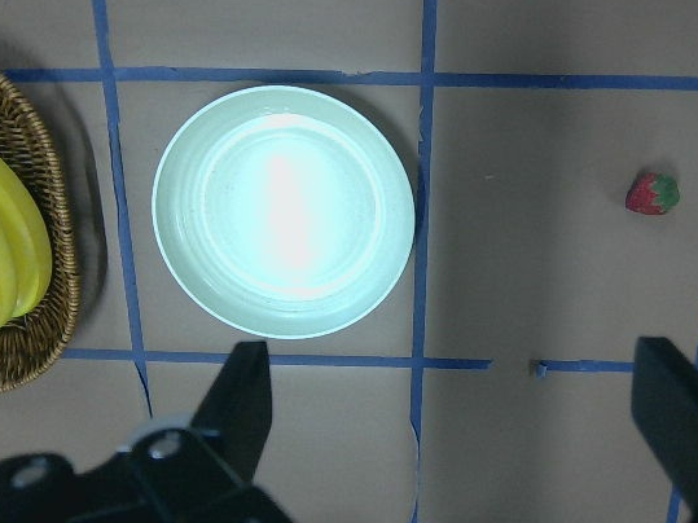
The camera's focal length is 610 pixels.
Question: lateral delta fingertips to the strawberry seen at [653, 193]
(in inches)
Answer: Probably 6.3 in to the right.

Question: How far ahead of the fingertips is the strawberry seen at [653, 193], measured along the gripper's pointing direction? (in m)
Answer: Close to 0.289 m.

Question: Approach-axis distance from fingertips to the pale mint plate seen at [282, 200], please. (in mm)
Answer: The pale mint plate seen at [282, 200] is 309 mm ahead.

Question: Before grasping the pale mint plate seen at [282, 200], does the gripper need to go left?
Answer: Yes

